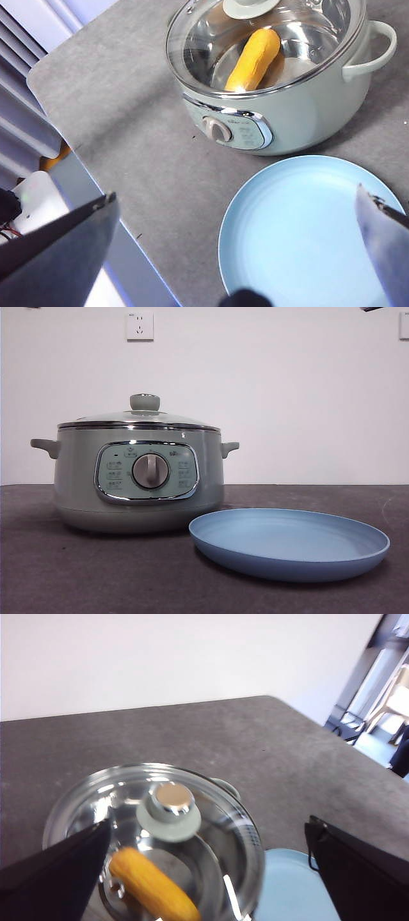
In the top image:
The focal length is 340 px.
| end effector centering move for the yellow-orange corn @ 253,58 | Right: 1.8 cm and up: 0.3 cm. |
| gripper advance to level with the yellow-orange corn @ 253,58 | 33.9 cm. |
